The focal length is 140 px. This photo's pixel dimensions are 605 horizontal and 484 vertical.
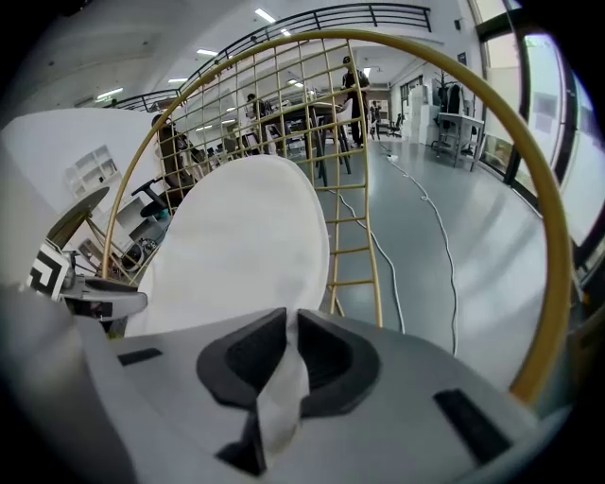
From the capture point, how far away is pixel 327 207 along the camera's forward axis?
3.398 feet

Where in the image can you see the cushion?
(235,245)

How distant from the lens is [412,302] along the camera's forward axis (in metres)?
0.44

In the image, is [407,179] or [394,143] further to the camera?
[394,143]

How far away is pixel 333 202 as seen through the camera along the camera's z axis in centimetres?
106.3

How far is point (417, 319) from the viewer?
389 mm

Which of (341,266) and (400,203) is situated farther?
(400,203)

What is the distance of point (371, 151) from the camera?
6.543ft

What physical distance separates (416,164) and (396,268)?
174.5cm

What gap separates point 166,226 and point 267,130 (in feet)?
9.02

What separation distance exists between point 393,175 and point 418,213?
69.1 cm

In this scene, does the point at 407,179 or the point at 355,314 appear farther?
the point at 407,179

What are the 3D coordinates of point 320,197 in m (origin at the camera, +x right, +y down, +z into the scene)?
(0.217, -0.372, 1.167)

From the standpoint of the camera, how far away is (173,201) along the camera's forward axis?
1043mm

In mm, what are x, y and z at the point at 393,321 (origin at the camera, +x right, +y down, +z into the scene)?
(356, 294, 414)

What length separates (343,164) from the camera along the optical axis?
1.68 metres

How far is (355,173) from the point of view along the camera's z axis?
1.39m

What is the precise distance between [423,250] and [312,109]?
1178 mm
